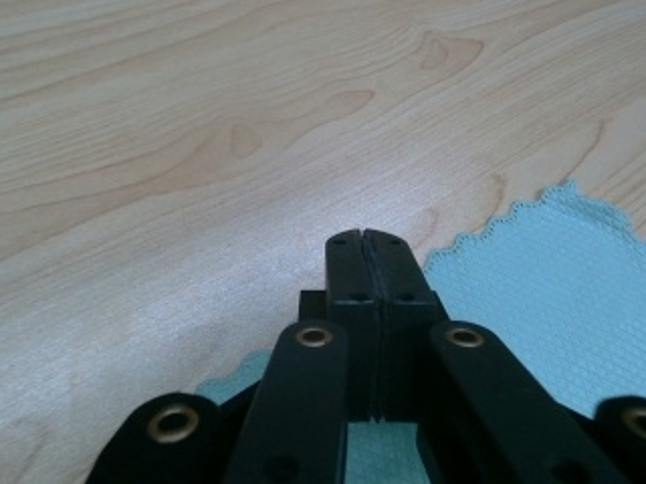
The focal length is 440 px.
At what distance from the camera does point column 572, row 176 appear? Use millimetres. Return JSON. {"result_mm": 175}
Which is more close to camera, point column 558, row 247 or point column 340, row 315? Return JSON. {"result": "point column 340, row 315"}
Depth of point column 124, row 184 from the viewer? Use millimetres. Return JSON. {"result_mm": 145}
